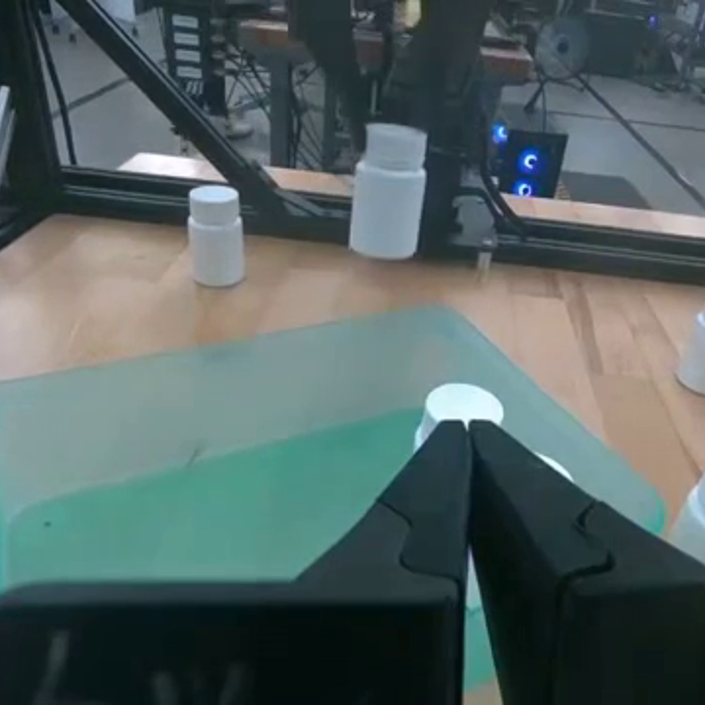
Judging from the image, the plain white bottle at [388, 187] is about 7.2 centimetres long.
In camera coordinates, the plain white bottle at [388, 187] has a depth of 35.4 centimetres.
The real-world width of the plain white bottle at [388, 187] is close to 3.8 centimetres.
